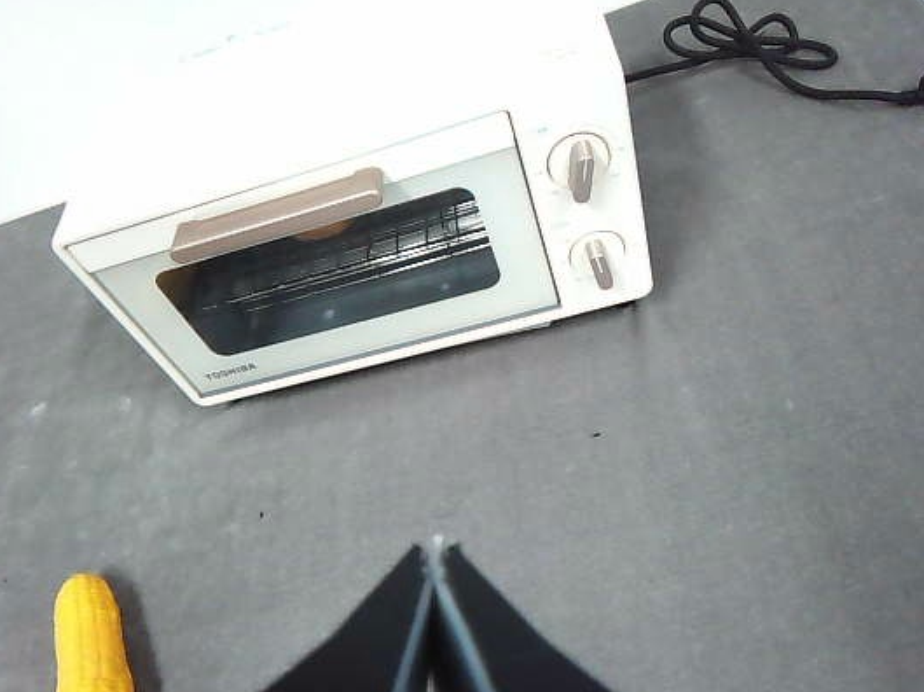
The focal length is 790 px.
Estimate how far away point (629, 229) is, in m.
0.50
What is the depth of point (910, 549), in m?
0.43
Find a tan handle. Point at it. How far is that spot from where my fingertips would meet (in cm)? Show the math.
Where the fingertips would meet: at (439, 562), depth ≈ 13.4 cm
Tan handle: at (308, 210), depth ≈ 45.2 cm
Ahead = object depth − fingertip depth = 45.2 − 13.4 = 31.8 cm
Right of the fingertips ≈ -7.6 cm
Down from the fingertips ≈ -14.0 cm
Distance = √(ahead² + right² + down²) = √(31.8² + (-7.6)² + (-14.0)²) = 35.6 cm
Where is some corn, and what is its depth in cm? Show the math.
Position in the image: (95, 673)
Edges: (55, 644), (123, 644)
Size in the image = 123 − 55 = 68 px
Actual size ≈ 4.3 cm
Distance from the camera = focal length × actual size ÷ size in the image = 790 × 4.3 ÷ 68 = 50.0 cm
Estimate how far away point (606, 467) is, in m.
0.51
